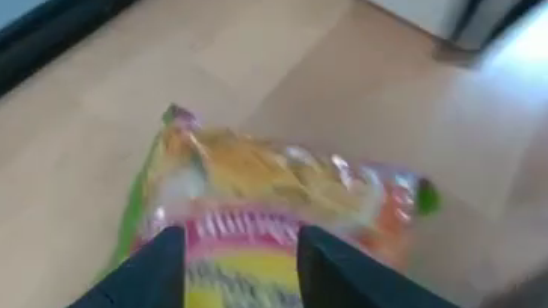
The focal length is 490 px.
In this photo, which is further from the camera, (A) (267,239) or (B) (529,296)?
(B) (529,296)

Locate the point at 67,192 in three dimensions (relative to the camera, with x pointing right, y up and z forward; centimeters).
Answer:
(-10.0, -1.9, 22.3)

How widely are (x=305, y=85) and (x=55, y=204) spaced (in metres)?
0.167

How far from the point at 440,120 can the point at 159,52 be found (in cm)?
18.2

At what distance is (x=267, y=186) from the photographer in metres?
0.211

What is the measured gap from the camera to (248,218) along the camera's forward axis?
19.9cm

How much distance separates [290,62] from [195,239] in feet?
0.539

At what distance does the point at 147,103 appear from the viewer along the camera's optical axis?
267 mm

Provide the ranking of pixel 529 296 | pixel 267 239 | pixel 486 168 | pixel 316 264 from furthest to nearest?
pixel 486 168
pixel 529 296
pixel 267 239
pixel 316 264

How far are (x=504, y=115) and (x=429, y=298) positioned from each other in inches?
11.99

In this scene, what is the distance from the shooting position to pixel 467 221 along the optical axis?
0.289 meters

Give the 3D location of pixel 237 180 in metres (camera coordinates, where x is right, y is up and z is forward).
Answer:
(-0.016, -0.011, 0.208)

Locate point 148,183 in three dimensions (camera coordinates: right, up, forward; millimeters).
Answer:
(-56, -13, 211)

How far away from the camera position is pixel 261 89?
29.9 centimetres

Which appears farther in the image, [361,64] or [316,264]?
[361,64]

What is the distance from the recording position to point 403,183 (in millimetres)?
234

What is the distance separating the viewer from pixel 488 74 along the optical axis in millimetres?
369

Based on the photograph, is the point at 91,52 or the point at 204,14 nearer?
the point at 91,52

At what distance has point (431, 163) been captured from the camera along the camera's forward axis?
30.6cm

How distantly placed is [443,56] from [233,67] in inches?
6.18

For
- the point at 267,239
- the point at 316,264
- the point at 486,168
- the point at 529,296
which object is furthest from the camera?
the point at 486,168

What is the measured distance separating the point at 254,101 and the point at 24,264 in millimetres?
155

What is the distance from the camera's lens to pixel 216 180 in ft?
0.676
